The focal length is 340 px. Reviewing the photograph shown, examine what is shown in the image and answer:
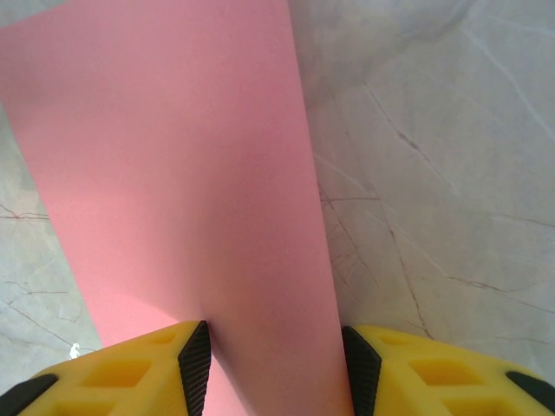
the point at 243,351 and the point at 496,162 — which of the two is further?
the point at 243,351

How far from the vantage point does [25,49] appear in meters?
0.086

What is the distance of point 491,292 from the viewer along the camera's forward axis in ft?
0.248

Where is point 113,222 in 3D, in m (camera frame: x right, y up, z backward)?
(-0.045, -0.004, -0.095)

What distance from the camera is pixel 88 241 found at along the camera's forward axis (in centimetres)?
10.1

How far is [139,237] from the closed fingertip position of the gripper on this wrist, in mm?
47

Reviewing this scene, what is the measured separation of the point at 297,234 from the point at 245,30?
0.045m

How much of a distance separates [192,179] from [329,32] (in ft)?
0.146

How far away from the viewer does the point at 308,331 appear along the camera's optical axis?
0.087 meters

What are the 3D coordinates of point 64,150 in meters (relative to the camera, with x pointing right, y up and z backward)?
(-0.057, 0.016, -0.093)

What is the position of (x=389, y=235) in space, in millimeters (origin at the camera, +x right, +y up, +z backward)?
(26, -6, -77)

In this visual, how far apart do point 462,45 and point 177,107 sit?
0.195ft

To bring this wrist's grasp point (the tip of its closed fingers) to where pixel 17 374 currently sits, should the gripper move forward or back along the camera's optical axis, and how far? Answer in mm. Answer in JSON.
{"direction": "forward", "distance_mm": 46}

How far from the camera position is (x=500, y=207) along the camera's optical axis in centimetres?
6.9

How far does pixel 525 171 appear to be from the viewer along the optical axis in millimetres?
66

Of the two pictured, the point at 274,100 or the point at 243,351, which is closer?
the point at 274,100

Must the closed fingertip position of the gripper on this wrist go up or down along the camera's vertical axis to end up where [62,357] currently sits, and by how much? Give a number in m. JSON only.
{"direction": "down", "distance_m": 0.021}

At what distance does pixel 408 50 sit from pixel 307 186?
33mm

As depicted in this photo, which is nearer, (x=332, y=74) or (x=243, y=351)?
(x=332, y=74)

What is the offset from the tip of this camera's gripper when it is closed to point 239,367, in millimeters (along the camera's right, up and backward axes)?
(-11, -10, -4)

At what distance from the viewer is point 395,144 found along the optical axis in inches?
2.77

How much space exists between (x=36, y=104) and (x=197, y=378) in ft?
0.270

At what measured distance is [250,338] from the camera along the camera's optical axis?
9.2cm

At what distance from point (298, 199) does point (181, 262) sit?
0.037 m

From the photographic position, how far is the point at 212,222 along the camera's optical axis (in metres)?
0.085
